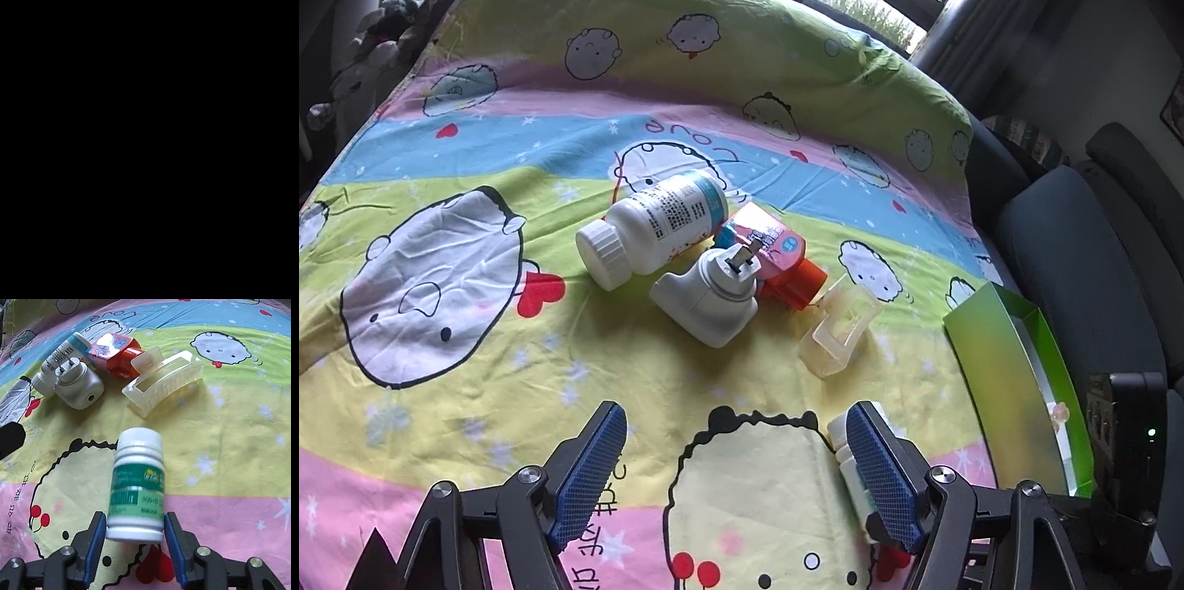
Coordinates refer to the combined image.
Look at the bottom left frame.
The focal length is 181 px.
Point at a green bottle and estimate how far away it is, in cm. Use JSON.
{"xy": [136, 484], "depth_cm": 10.8}
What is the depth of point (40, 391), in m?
0.207
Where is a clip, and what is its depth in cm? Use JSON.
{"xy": [163, 381], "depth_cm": 15.3}
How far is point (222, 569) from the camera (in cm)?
6.2
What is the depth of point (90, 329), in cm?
25.9
